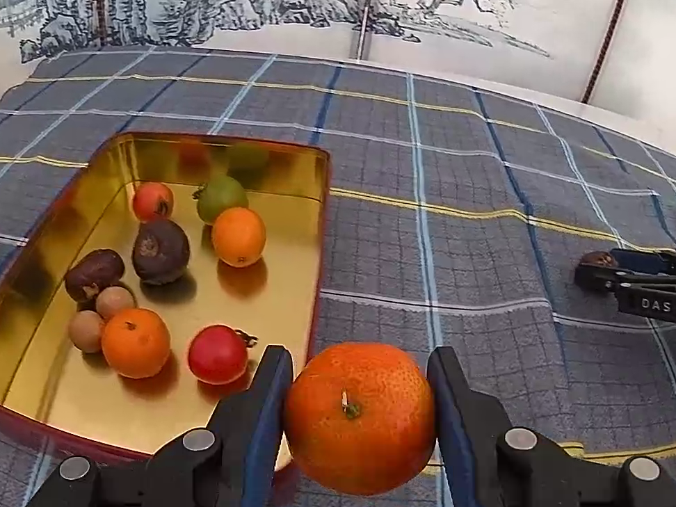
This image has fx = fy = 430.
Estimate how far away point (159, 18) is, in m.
0.623
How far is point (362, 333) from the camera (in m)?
0.253
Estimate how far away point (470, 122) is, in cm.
49.9
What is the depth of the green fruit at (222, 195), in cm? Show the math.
Actual span ≈ 3.5 cm
Endpoints: (197, 208), (242, 186)
Apparent span = √((242 − 197)² + (208 − 186)²) = 50 px
Distance from the camera = focal length × actual span ÷ apparent span = 430 × 3.5 ÷ 50 = 30.1 cm
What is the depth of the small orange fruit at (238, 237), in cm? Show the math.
Actual span ≈ 3.8 cm
Endpoints: (238, 206), (238, 266)
Apparent span = 266 − 206 = 60 px
Distance from the camera = focal length × actual span ÷ apparent span = 430 × 3.8 ÷ 60 = 27.2 cm
